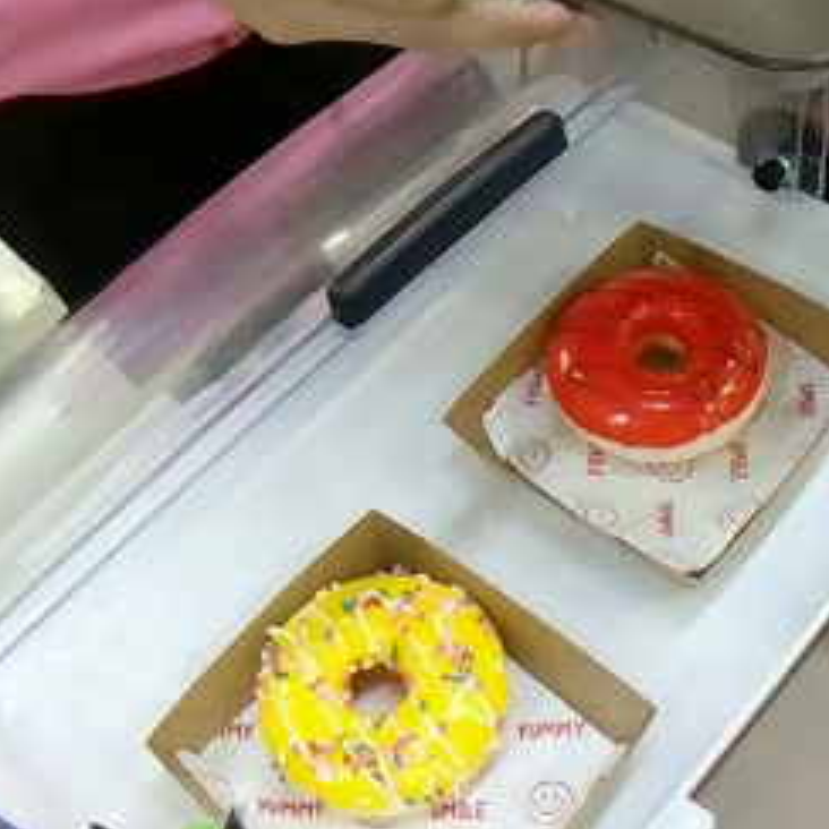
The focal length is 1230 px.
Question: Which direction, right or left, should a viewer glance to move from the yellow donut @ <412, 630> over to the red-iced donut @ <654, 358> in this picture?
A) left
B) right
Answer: B

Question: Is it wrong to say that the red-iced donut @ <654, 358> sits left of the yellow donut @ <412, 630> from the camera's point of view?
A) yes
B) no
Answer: A

